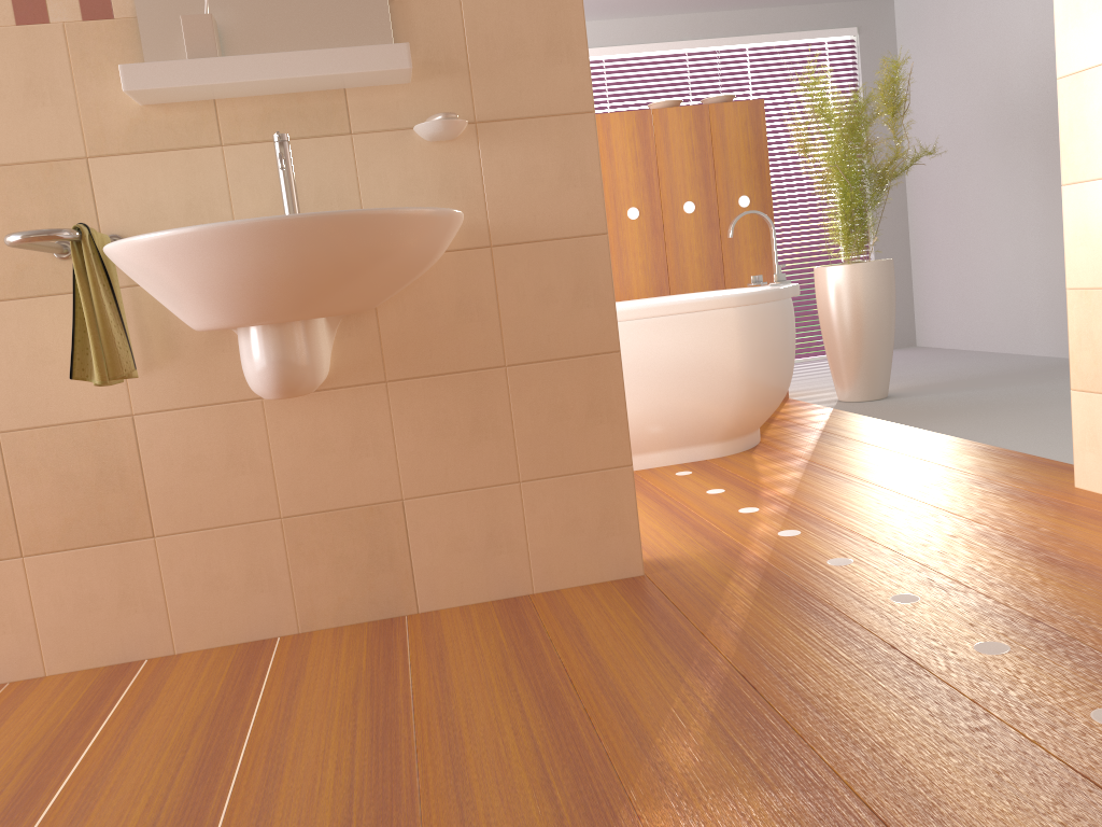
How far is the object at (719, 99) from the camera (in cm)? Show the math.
Endpoints: (701, 100), (734, 97)
Real size ~ 16.4 cm
Apparent size = sqrt((734 - 701)**2 + (100 - 97)**2) = 33 px
Focal length ~ 950 px
Depth = focal length * real size / apparent size = 950 * 16.4 / 33 = 472.1 cm
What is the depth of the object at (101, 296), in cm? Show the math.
Endpoints: (102, 233), (101, 386)
Real size ~ 29.2 cm
Apparent size = sqrt((102 - 101)**2 + (386 - 233)**2) = 153 px
Depth = focal length * real size / apparent size = 950 * 29.2 / 153 = 181.3 cm
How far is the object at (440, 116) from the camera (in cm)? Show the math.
Endpoints: (427, 117), (458, 115)
Real size ~ 6.6 cm
Apparent size = sqrt((458 - 427)**2 + (117 - 115)**2) = 31 px
Depth = focal length * real size / apparent size = 950 * 6.6 / 31 = 202.3 cm
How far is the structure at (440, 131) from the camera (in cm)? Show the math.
Endpoints: (413, 129), (467, 125)
Real size ~ 11.4 cm
Apparent size = sqrt((467 - 413)**2 + (129 - 125)**2) = 54 px
Depth = focal length * real size / apparent size = 950 * 11.4 / 54 = 200.6 cm
